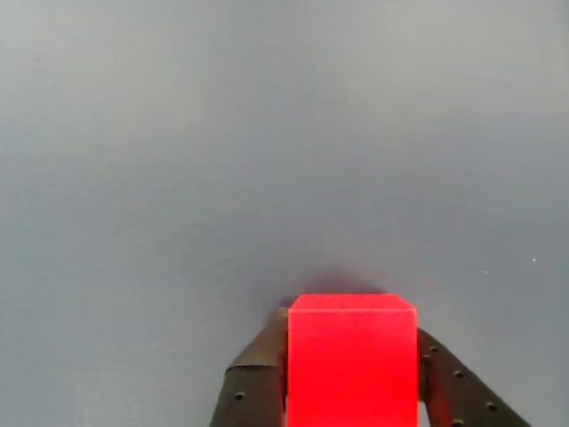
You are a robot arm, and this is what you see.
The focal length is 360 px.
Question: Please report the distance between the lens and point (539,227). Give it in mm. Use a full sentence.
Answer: The camera is separated from point (539,227) by 142 mm.

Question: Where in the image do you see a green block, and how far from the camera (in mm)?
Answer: I don't see any green block in this image.

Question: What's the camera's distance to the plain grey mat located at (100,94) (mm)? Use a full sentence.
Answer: From the viewpoint of this photo, the plain grey mat located at (100,94) is 154 mm away.

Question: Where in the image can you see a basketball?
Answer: I can't tell, because I don't see any basketball.

